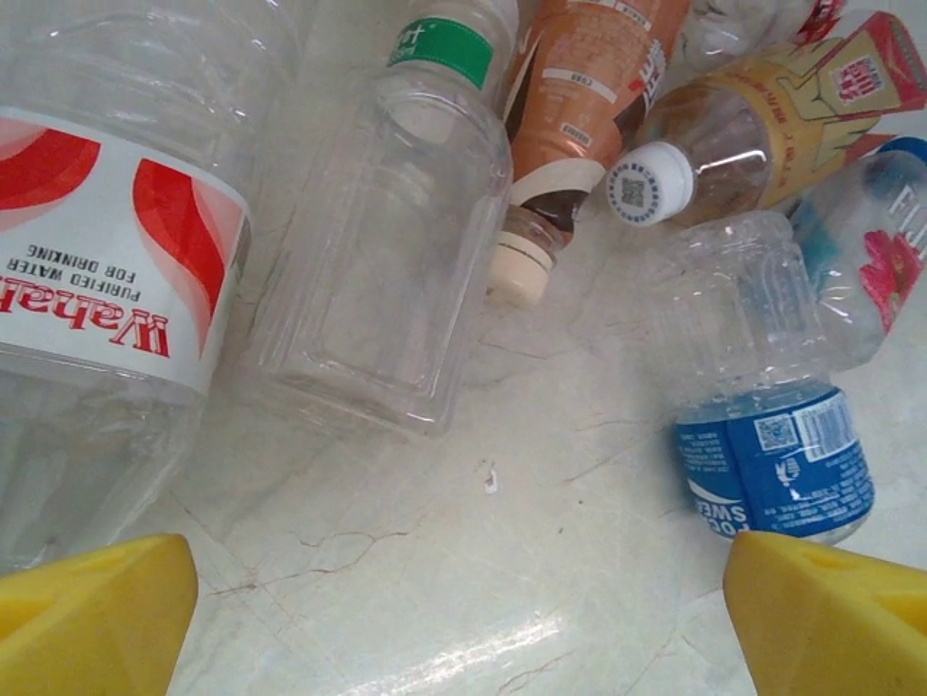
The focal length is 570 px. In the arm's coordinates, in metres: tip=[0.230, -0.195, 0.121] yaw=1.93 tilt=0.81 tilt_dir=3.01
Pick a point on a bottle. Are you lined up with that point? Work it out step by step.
Bottle: at (368, 311)
Going straight down, the gripper lands at: (316, 529)
Gap right in the picture ~ -0.002 m
Gap up in the picture ~ 0.056 m
Picture right, in the arm's axes = (cos(yaw), sin(yaw)) = (cos(1.93), sin(1.93)) = (-0.352, 0.936)
Picture up, in the arm's axes = (-sin(yaw), cos(yaw)) = (-0.936, -0.352)
Move = gap right * picture right + gap up * picture up = -0.002 * (-0.352, 0.936) + 0.056 * (-0.936, -0.352) = (-0.052, -0.022) m
New position = tip + move = (0.230, -0.195) + (-0.052, -0.022) = (0.178, -0.217) m
Distance to move = sqrt((-0.052)**2 + (-0.022)**2) = 0.056 m
Lined up (within 0.02 m)? 0.056 >= 0.02, so no
